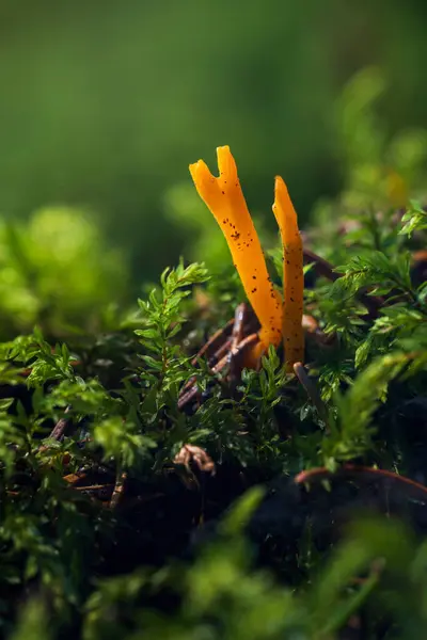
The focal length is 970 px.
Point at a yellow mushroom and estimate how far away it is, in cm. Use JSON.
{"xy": [241, 244], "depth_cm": 19.0}
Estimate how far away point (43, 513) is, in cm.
17.1
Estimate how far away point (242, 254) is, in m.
0.191
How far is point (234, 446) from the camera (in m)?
0.177
